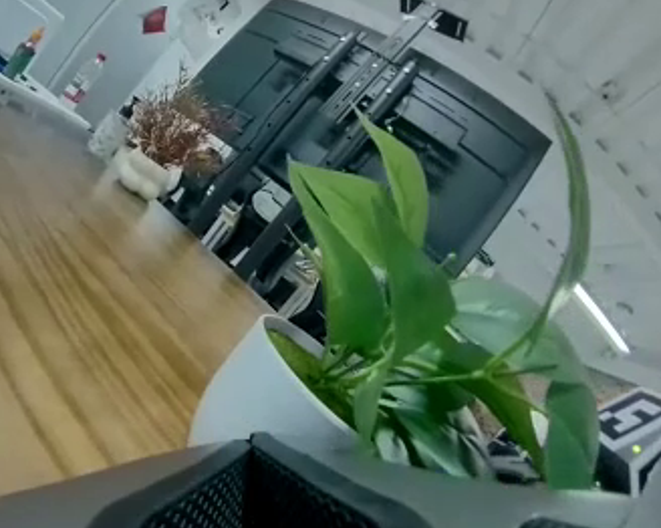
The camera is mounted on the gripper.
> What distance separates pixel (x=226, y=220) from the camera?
The depth is 208.6 centimeters.
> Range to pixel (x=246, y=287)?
Roughly 60.1 centimeters.
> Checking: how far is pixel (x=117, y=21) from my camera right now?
That's 100.8 centimeters.
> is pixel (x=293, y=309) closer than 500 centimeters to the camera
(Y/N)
Y.
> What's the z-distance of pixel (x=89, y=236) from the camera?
The depth is 24.4 centimeters.
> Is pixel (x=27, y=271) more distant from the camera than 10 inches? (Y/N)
N.
